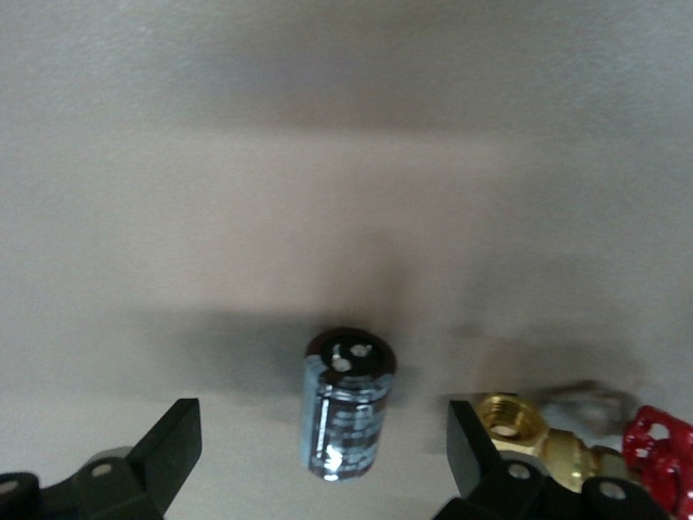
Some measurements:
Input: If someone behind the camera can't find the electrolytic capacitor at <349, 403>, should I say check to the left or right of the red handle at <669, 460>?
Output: left
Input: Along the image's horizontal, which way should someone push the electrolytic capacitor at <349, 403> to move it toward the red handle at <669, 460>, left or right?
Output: right
